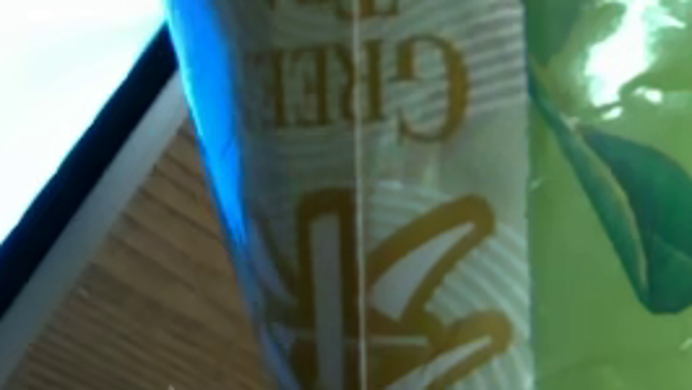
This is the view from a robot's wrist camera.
From the viewpoint of this photo, the surface at x=425, y=230 is 5.8 centimetres away.
From where the picture was taken, the surface at x=159, y=357 is about 23.4 centimetres away.
The distance of the surface at x=159, y=357 from the surface at x=425, y=230 is about 18.7 centimetres.
Measured from the camera, the farther of the surface at x=141, y=144 and the surface at x=173, y=230 is the surface at x=173, y=230.
For the surface at x=118, y=352 versus the surface at x=519, y=110, the deeper object is the surface at x=118, y=352.
Seen from the camera, the surface at x=589, y=271 lies at a depth of 5.8 centimetres.
The straight-line distance between the surface at x=118, y=352 and the surface at x=589, y=271 is 18.5 centimetres.
